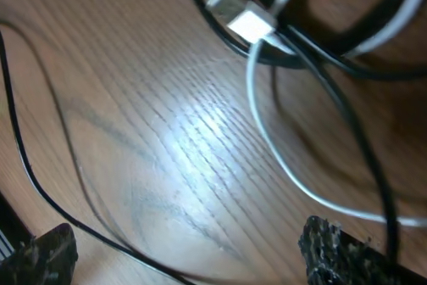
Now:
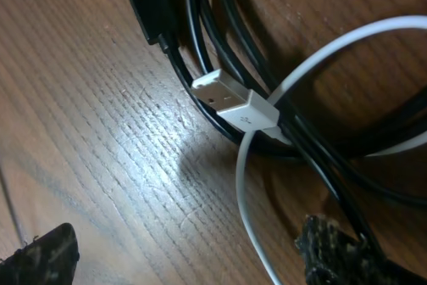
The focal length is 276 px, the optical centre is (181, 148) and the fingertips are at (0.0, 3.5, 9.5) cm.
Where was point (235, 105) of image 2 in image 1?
[238, 13]
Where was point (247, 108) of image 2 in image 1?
[246, 14]
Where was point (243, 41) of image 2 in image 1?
out of view
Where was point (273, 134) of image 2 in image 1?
[275, 43]
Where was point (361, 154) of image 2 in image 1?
[351, 47]
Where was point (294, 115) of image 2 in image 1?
[288, 24]
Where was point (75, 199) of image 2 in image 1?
[125, 136]
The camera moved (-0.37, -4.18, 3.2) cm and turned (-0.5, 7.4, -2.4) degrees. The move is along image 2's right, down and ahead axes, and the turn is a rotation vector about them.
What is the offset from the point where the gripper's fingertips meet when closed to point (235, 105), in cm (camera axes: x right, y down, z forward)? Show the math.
Match in image 1: (238, 13)
Lens distortion: small
Without the rotation = (238, 13) rotated by (0.5, -7.4, 2.4) degrees = (207, 14)
Disparity in y = 14 - 105 = -91 px
Pixels from centre = 14 - 148 = -134 px
Depth = (focal length · move down - pixels from centre · move ahead) / disparity = (276 · (-4.18) - (-134) · 3.2) / (-91) = (-1153.68 - (-428.8)) / (-91) = -724.88 / (-91) = 8.0 cm
Right of the camera = (x - centre x) · depth / focal length = (235 - 181) · 8.0 / 276 = 1.6 cm
Down from the camera = (y - centre y) · depth / focal length = (105 - 148) · 8.0 / 276 = -1.2 cm
Offset = (right, down, depth) - fingertips = (1.6, -1.2, 8.0) - (0.0, 3.5, 9.5) = (1.6, -4.7, -1.5) cm
If I closed now, would that point be between the fingertips? no
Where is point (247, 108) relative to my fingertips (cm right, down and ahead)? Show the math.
Match in image 1: (246, 14)
Lens distortion: small
Without the rotation = (246, 14) rotated by (0.5, -7.4, 2.4) degrees = (215, 16)
Disparity in y = 16 - 108 = -92 px
Pixels from centre = 16 - 148 = -132 px
Depth = (focal length · move down - pixels from centre · move ahead) / disparity = (276 · (-4.18) - (-132) · 3.2) / (-92) = (-1153.68 - (-422.4)) / (-92) = -731.28 / (-92) = 7.9 cm
Right of the camera = (x - centre x) · depth / focal length = (247 - 181) · 7.9 / 276 = 1.9 cm
Down from the camera = (y - centre y) · depth / focal length = (108 - 148) · 7.9 / 276 = -1.1 cm
Offset = (right, down, depth) - fingertips = (1.9, -1.1, 7.9) - (0.0, 3.5, 9.5) = (1.9, -4.6, -1.6) cm
If I closed now, would that point be between the fingertips? no
